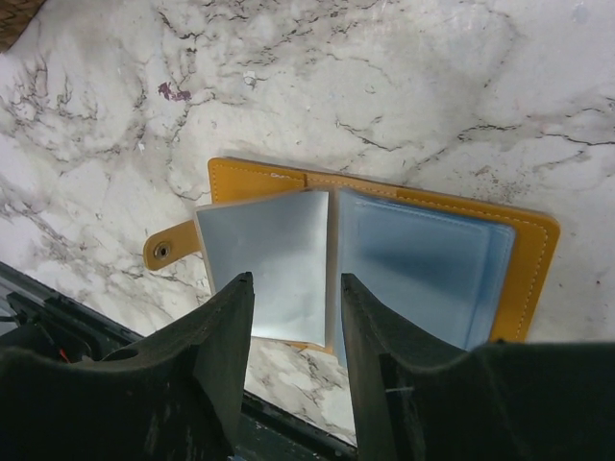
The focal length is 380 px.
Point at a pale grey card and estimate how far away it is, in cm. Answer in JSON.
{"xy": [270, 237], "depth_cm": 17.5}
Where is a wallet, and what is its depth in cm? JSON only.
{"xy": [466, 261], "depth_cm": 14.2}
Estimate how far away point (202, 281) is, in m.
0.26
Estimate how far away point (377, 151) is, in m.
0.15
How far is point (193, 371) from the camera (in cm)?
7.5
